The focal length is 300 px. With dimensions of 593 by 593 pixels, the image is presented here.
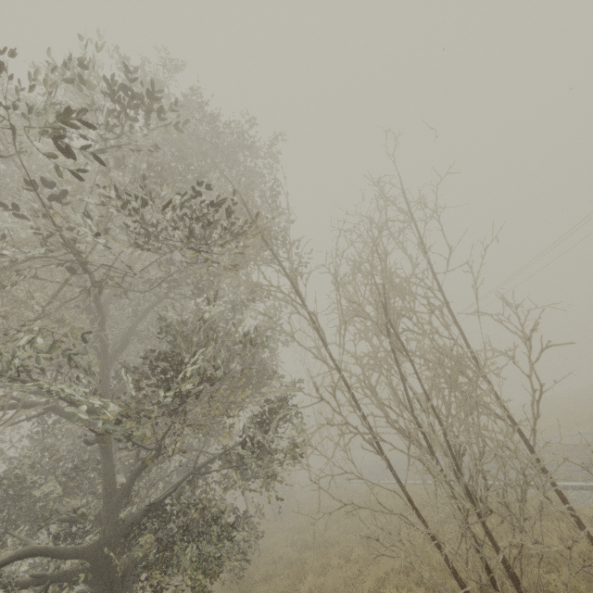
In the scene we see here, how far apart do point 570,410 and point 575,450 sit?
11513 millimetres

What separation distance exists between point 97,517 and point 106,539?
710mm

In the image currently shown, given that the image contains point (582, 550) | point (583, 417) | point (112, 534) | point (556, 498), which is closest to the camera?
point (582, 550)

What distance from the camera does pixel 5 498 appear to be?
8281mm

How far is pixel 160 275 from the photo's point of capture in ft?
31.8

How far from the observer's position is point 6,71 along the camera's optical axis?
3773mm

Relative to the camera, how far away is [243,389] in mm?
10234

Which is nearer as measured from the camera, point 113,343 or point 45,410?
point 45,410

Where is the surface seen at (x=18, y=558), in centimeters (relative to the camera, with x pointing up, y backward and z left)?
(-533, -604, 566)

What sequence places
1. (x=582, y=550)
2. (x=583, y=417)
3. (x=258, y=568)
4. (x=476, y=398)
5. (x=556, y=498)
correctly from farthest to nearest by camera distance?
(x=583, y=417)
(x=258, y=568)
(x=556, y=498)
(x=582, y=550)
(x=476, y=398)

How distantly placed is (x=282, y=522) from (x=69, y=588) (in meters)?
14.1

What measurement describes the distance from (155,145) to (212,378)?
4.81 metres

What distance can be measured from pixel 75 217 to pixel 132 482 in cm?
695

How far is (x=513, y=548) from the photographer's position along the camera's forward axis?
726 cm

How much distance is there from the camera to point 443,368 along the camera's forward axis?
6770mm

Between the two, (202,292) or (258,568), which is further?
(258,568)

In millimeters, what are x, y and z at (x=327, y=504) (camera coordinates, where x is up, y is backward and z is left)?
(-14250, -20312, -2126)

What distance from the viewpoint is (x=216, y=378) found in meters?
6.36

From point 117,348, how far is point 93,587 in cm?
570

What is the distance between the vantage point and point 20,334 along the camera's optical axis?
14.0ft

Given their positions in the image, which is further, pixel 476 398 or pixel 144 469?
pixel 144 469
